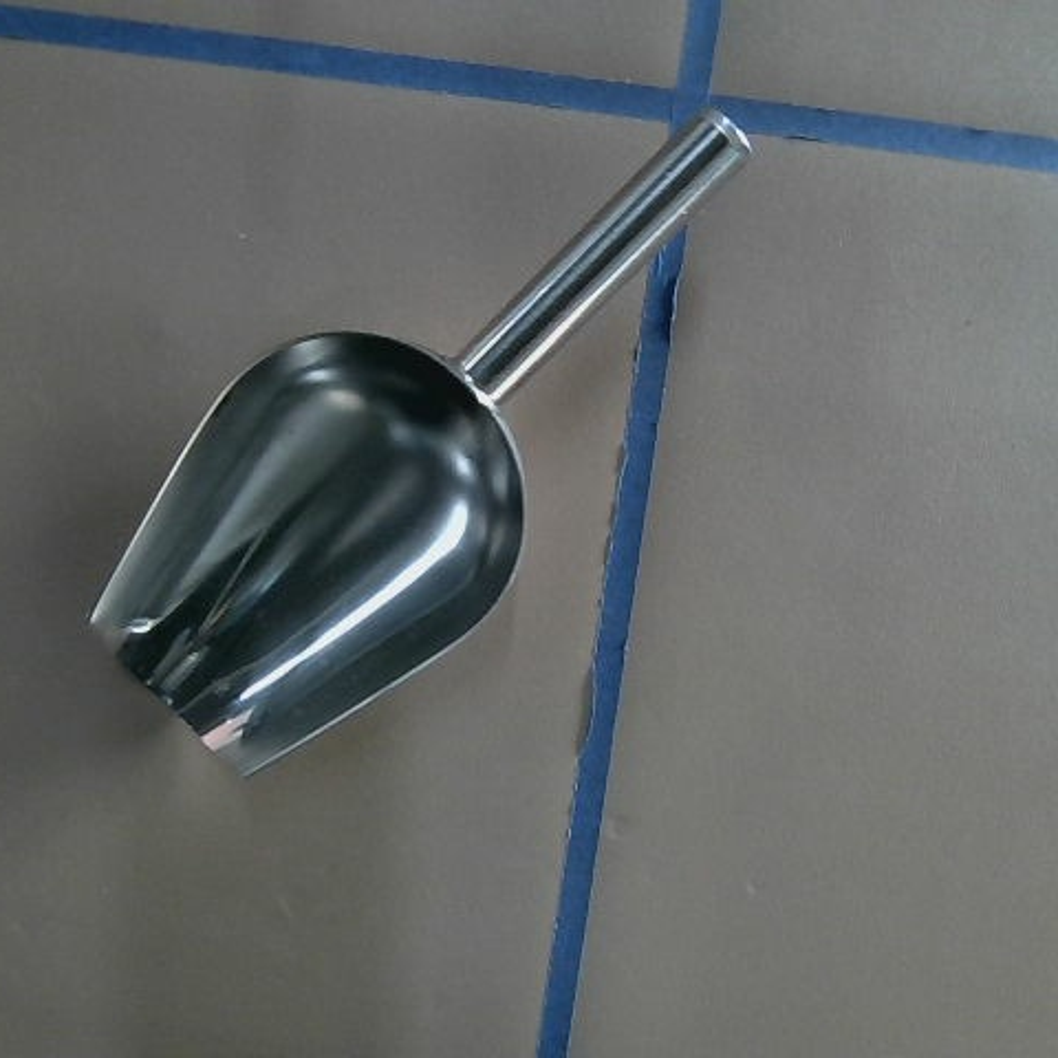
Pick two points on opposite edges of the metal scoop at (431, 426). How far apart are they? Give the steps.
Physical size ~ 23.7 cm
Endpoints: (162, 696), (732, 125)
Size in the image = sqrt((732 - 162)**2 + (696 - 125)**2) = 807 px
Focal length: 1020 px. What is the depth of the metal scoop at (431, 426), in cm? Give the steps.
Distance = focal length * physical size / size in the image = 1020 * 23.7 / 807 = 30.0 cm
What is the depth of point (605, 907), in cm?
33.5
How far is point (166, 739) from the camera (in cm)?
33.4
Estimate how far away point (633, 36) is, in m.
0.31
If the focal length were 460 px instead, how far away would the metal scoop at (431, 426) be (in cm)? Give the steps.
Distance = focal length * physical size / size in the image = 460 * 23.7 / 807 = 13.5 cm
